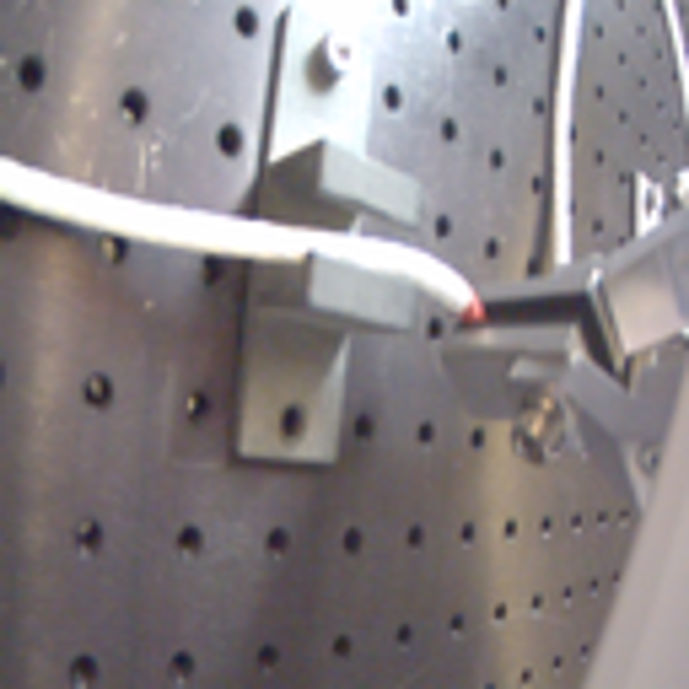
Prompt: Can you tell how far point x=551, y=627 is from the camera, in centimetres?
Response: The camera is 22.2 centimetres from point x=551, y=627.

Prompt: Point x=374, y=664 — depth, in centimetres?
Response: Somewhere near 16.3 centimetres.

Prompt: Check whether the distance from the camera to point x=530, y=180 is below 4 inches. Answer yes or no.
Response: No.

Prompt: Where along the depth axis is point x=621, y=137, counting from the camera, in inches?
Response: The camera is 9.9 inches from point x=621, y=137.

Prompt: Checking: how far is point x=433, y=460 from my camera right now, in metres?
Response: It's 0.174 metres away.

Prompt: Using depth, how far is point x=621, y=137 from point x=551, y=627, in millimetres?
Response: About 178 millimetres apart.

